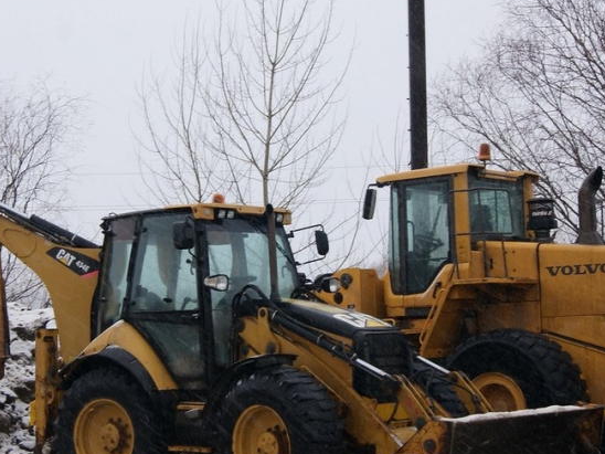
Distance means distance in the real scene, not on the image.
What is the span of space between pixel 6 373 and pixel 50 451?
171 centimetres

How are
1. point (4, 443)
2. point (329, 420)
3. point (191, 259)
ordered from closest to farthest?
point (329, 420) < point (191, 259) < point (4, 443)

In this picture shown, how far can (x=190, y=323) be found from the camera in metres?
9.43

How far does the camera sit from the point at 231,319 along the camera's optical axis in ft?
30.9

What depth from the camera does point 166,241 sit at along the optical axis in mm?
9727

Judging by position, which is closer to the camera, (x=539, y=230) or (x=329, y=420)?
(x=329, y=420)

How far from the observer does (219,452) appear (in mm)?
8617

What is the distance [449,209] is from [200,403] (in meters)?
3.38

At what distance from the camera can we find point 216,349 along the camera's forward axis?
9.33m

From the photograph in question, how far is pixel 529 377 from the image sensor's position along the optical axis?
1027cm

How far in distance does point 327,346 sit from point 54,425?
2.96m

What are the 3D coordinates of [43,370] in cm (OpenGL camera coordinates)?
(-233, -130, -1037)

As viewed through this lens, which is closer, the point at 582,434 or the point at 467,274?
the point at 582,434

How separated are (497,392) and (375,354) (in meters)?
2.33

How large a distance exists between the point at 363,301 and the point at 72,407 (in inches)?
131

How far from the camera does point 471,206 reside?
11.2m

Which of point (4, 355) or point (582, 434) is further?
point (4, 355)

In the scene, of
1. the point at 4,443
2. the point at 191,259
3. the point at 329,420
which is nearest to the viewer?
the point at 329,420

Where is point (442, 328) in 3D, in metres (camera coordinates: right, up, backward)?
(1.33, -0.97, -11.18)

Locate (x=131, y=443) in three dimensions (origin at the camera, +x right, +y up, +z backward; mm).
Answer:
(-1390, -1764, -9420)

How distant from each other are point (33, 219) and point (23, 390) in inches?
85.9

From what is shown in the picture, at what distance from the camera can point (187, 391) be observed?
30.9ft

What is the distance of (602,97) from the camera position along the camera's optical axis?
17849 millimetres
